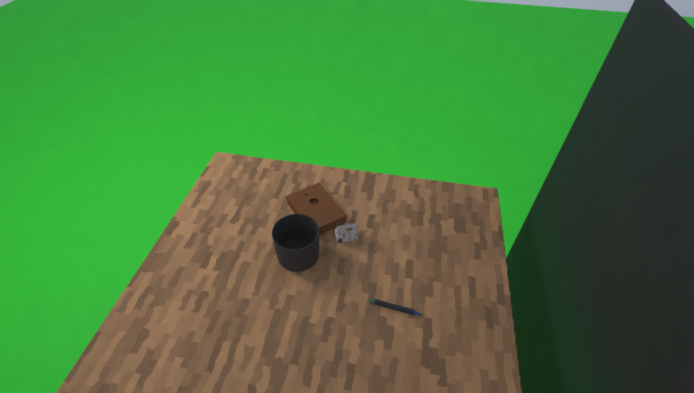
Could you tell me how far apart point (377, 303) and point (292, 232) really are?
About 271 mm.

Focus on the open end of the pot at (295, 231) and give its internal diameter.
About 103 mm.

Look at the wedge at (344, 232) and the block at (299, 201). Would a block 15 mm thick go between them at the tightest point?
No.

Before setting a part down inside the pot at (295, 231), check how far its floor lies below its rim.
About 85 mm.

